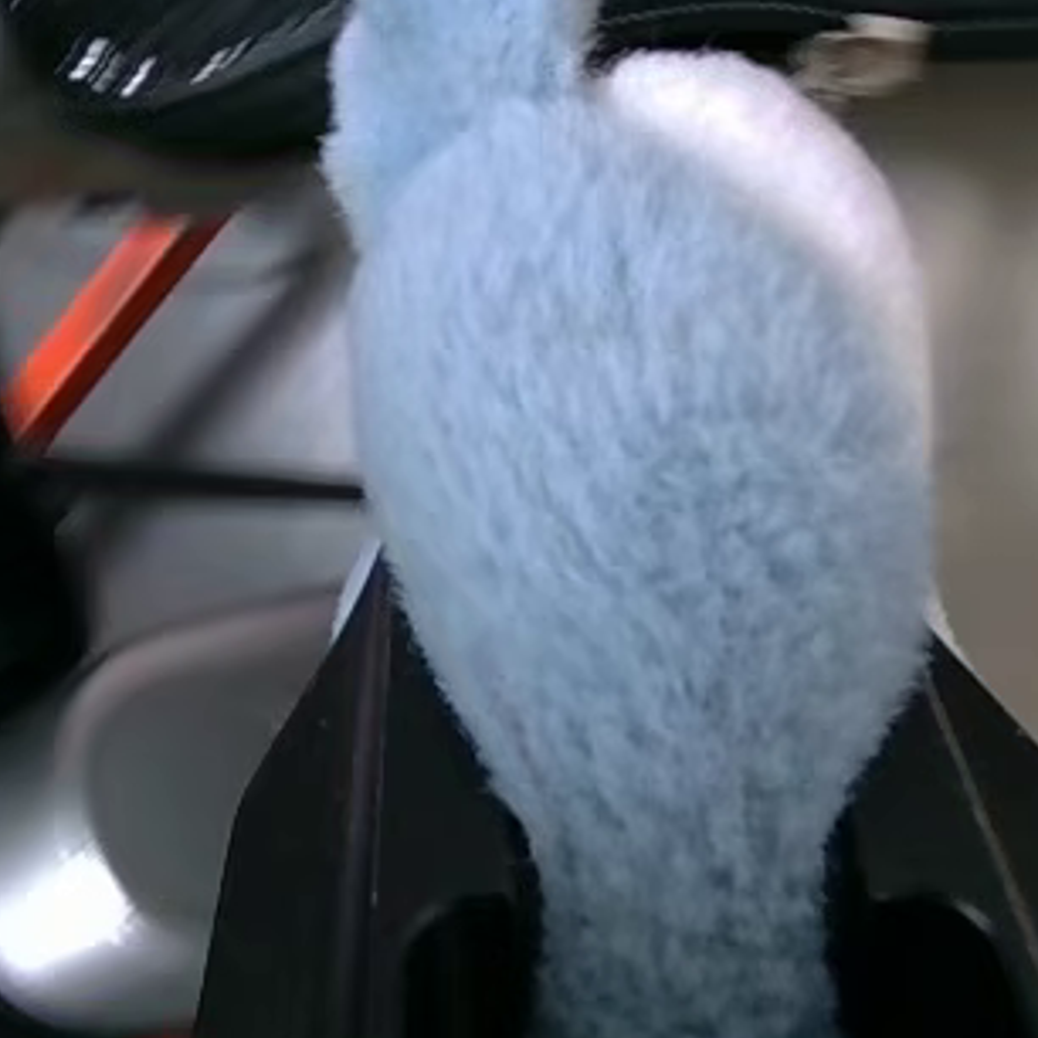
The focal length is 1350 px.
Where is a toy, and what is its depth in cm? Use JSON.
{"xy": [622, 469], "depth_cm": 6.2}
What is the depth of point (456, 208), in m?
0.07
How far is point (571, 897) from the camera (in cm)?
6.2
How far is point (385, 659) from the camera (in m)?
0.07
